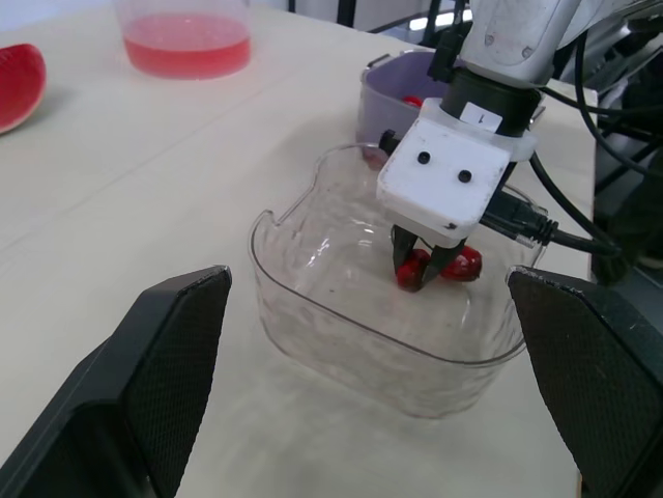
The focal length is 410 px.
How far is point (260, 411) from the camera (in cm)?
21.7
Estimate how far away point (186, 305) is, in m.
0.073
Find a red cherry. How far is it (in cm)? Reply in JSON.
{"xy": [466, 267], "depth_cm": 28.2}
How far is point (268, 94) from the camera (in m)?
0.496
